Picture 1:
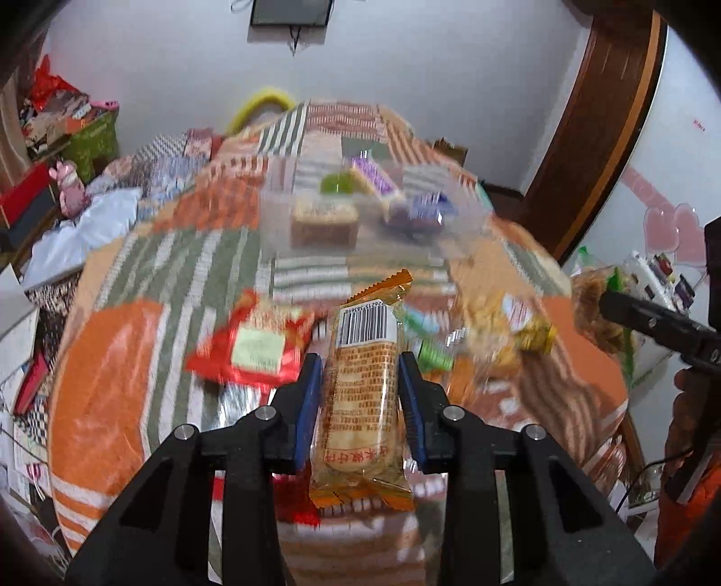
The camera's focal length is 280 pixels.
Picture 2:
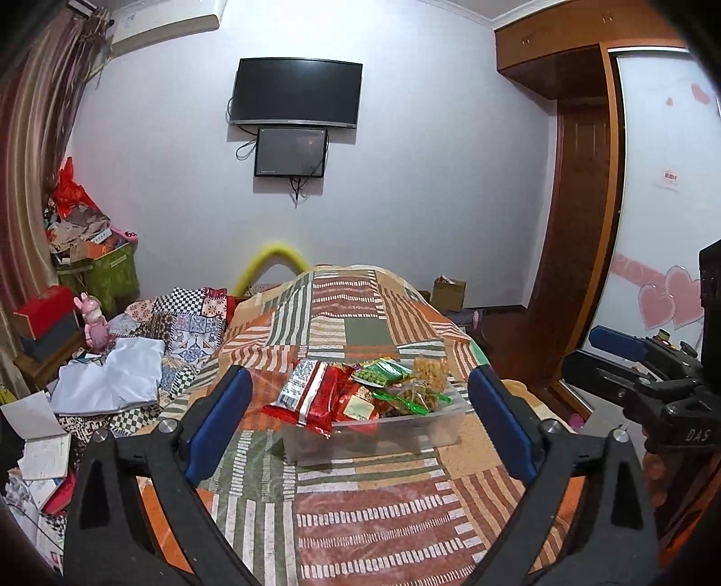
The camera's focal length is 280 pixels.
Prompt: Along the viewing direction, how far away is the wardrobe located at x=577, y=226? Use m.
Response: About 1.642 meters.

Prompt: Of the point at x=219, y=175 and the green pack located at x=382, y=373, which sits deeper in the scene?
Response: The point at x=219, y=175.

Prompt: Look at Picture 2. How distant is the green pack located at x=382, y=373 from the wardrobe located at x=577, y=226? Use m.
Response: About 2.174 meters.

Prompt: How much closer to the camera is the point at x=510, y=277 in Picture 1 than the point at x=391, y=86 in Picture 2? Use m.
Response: 1.049 meters.

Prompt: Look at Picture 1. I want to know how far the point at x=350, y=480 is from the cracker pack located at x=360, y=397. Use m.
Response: About 0.031 meters.

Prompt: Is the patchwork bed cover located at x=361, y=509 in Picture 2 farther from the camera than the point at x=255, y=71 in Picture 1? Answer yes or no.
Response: No.

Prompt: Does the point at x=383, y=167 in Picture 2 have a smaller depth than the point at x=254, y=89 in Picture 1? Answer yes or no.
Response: No.

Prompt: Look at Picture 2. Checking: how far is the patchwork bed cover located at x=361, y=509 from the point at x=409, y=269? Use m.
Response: About 1.727 meters.

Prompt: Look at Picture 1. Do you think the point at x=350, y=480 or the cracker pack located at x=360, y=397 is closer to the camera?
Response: The point at x=350, y=480.

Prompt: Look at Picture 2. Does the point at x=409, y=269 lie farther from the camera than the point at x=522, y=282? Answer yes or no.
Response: No.

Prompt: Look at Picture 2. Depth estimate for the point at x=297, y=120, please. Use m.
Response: About 1.305 meters.

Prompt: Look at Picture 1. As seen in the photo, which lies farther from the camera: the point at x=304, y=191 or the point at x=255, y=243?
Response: The point at x=304, y=191.

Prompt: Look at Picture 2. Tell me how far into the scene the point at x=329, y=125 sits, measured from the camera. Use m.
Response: About 1.374 meters.

